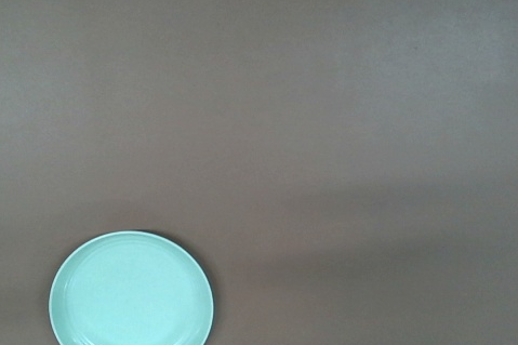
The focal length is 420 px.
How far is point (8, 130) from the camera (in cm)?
48.3
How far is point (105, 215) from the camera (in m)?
0.508
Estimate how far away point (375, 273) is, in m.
0.533
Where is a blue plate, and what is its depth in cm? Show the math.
Pixel: (130, 295)
Endpoints: (50, 307), (212, 307)
Span in the image = 212 - 50 = 162 px
Physical span ≈ 19.7 cm
Depth = focal length · physical span / span in the image = 420 · 19.7 / 162 = 51.1 cm
